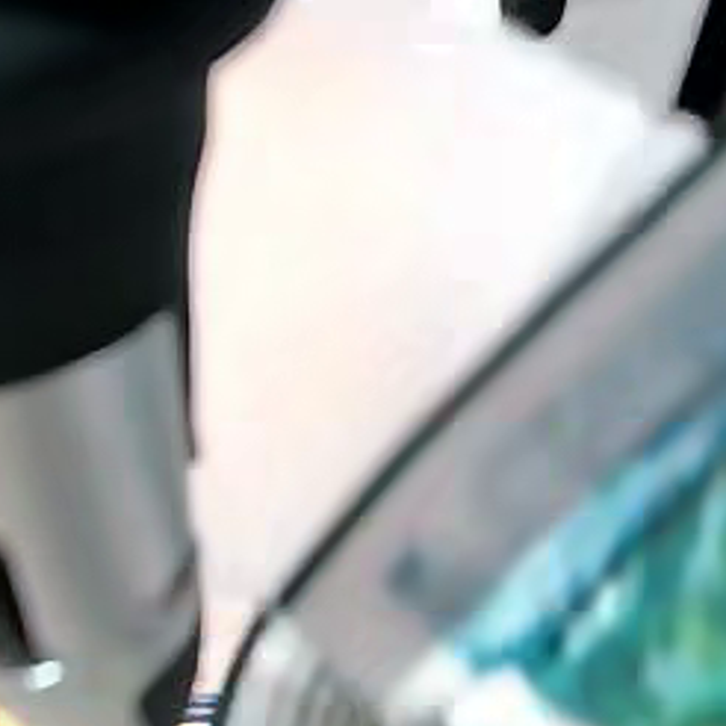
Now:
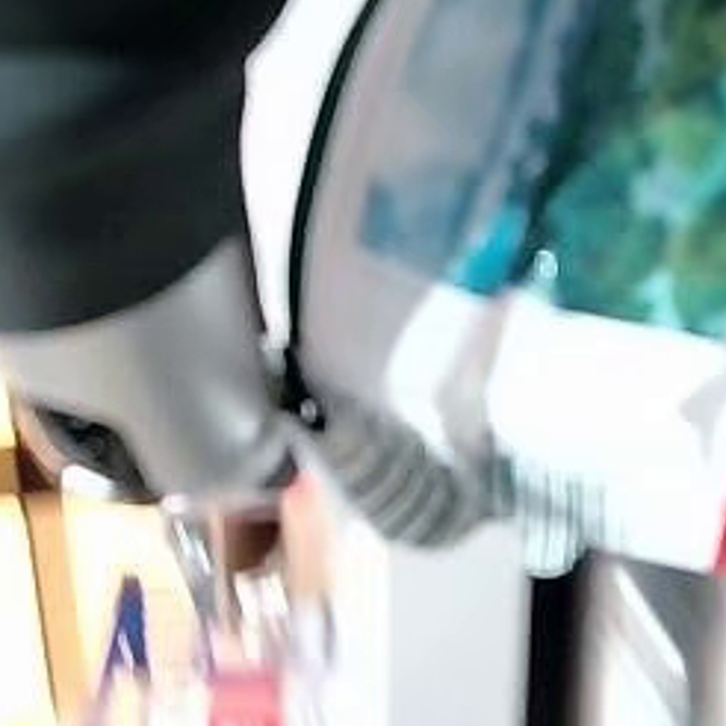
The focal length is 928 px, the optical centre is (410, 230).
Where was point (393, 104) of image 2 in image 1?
moved
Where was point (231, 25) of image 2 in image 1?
on the gripper
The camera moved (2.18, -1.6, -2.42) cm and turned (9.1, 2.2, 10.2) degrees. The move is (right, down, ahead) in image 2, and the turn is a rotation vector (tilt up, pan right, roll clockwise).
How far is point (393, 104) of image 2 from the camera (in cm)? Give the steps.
Match in image 1: it moved, so can't triangulate
Estimated depth ≈ 9.0 cm
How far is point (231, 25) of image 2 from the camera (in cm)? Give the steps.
Match in image 1: it moves with the camera, so can't triangulate
Estimated depth ≈ 6.7 cm
